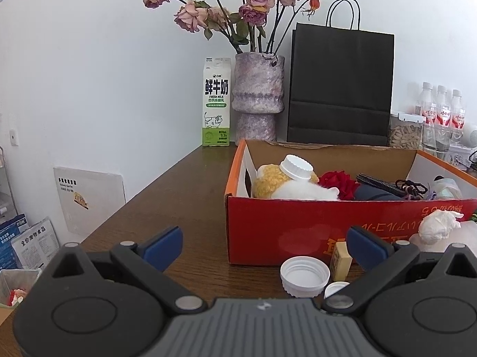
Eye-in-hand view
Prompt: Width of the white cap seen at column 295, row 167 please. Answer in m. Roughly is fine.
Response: About 0.04 metres

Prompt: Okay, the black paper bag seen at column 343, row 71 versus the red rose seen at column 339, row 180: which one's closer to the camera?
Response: The red rose

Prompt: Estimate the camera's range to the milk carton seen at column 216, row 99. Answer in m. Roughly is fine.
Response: About 0.63 metres

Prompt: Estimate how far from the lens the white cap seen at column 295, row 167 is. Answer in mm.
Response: About 301 millimetres

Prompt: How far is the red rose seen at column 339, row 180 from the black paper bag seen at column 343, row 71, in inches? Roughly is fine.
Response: About 15 inches

